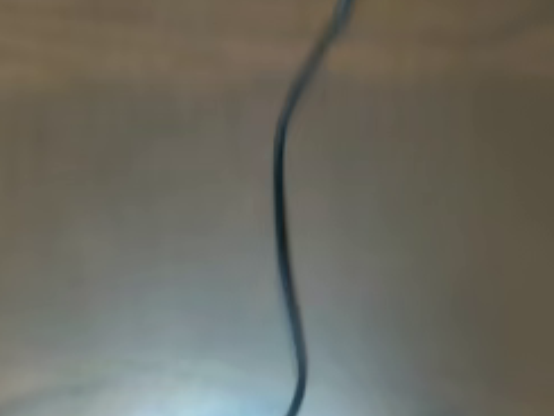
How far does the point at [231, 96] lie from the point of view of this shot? 41.7 cm.
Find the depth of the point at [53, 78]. The point at [53, 78] sits about 43.3 cm away.
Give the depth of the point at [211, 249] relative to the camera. About 41.7 cm from the camera.
